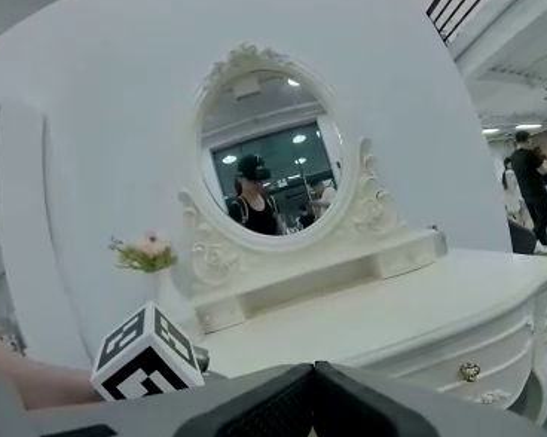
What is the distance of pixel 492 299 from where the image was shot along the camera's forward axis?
0.226m

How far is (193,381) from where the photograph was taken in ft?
0.430

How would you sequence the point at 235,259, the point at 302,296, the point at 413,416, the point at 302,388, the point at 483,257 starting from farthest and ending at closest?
the point at 235,259, the point at 302,296, the point at 483,257, the point at 302,388, the point at 413,416

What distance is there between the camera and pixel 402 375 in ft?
0.785

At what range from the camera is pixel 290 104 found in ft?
2.403

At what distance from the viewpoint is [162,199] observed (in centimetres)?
73.1

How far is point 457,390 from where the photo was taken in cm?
21.5

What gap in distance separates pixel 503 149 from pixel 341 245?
5.224 meters

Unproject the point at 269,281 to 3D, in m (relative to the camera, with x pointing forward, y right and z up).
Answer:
(0.557, -0.012, -0.160)

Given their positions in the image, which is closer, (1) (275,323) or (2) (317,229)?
(1) (275,323)

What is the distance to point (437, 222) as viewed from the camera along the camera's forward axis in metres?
0.633

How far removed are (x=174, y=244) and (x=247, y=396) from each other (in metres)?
0.714

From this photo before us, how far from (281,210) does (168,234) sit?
37.2 cm

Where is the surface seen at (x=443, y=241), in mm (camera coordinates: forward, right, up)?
(536, 492, -54)

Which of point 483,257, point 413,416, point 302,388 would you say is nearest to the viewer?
point 413,416

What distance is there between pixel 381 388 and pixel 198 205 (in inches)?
27.39

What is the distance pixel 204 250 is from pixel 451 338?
65.3 centimetres

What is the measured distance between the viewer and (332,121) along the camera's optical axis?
0.710 m

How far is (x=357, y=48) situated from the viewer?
717mm

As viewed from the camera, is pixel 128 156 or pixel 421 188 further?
pixel 128 156

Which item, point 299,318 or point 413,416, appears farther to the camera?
point 299,318

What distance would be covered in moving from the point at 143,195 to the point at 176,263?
0.262 meters

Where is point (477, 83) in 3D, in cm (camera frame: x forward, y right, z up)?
(232.1, 288.6, 217.4)
